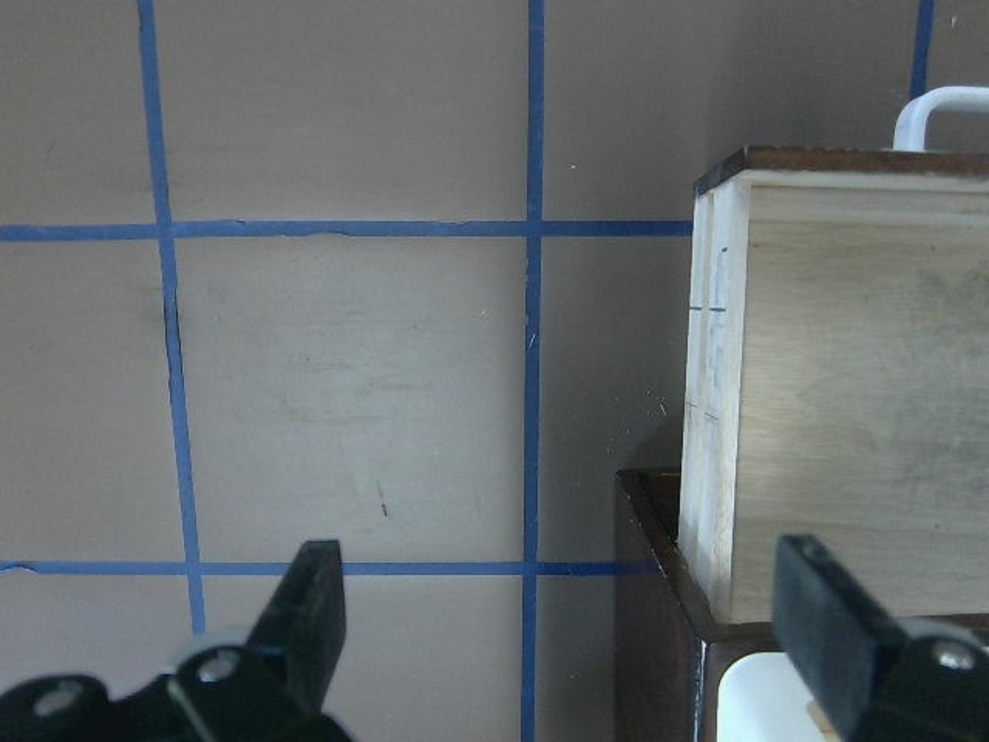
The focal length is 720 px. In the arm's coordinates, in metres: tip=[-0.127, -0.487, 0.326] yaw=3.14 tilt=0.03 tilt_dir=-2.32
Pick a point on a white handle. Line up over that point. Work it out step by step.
White handle: pixel (963, 99)
Going straight down, the gripper lands at: (525, 337)
Offset right in the image ~ 0.193 m
Offset up in the image ~ 0.123 m
Image right, in the arm's axes = (cos(yaw), sin(yaw)) = (cos(3.14), sin(3.14)) = (-1.000, 0.002)
Image up, in the arm's axes = (-sin(yaw), cos(yaw)) = (-0.002, -1.000)
Move = offset right * image right + offset up * image up = 0.193 * (-1.000, 0.002) + 0.123 * (-0.002, -1.000) = (-0.193, -0.123) m
Target = tip + move = (-0.127, -0.487) + (-0.193, -0.123) = (-0.320, -0.610) m
Distance to move = sqrt((-0.193)**2 + (-0.123)**2) = 0.229 m
Lined up before moving (within 0.02 m)? 0.229 >= 0.02, so no
